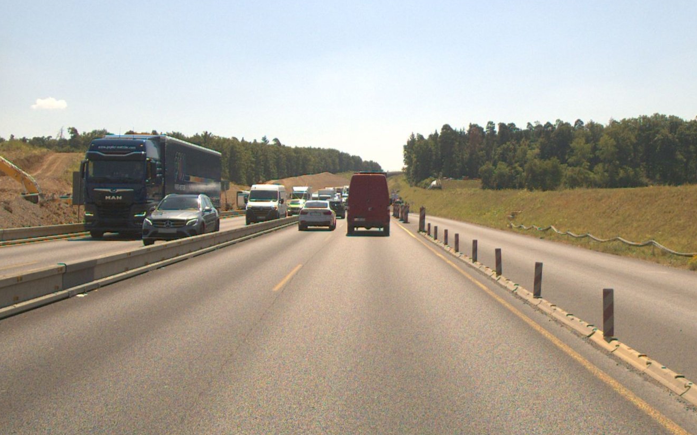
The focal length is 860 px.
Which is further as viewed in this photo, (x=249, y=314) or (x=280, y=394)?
(x=249, y=314)

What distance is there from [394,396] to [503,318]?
15.4ft

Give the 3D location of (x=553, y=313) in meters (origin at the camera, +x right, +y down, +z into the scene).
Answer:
(2.83, 1.27, 11.77)

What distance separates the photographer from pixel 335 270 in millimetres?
18874

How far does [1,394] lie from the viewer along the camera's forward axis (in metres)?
6.81

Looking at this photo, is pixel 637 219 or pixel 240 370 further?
pixel 637 219

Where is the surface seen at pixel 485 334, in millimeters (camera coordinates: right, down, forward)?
(1598, 1300, 9966)

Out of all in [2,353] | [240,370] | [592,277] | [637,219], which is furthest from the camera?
[637,219]

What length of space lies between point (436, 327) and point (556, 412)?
4.28 metres

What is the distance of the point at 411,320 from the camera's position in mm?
11060

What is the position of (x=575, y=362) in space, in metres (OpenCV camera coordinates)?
(2.20, 1.34, 8.23)

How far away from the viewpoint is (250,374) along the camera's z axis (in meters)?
7.62

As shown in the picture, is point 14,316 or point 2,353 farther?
point 14,316

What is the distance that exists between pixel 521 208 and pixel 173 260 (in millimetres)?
51900

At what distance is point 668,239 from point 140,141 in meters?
21.2

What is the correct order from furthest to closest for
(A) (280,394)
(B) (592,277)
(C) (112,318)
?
(B) (592,277) → (C) (112,318) → (A) (280,394)

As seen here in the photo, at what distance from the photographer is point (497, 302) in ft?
42.3

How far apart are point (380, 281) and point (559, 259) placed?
8.30 metres

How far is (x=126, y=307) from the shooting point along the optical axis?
12.2 m

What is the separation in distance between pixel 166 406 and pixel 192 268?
12.7m

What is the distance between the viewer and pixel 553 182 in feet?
215

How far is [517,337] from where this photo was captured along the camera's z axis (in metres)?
9.70

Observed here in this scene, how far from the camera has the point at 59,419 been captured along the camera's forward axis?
20.0 ft
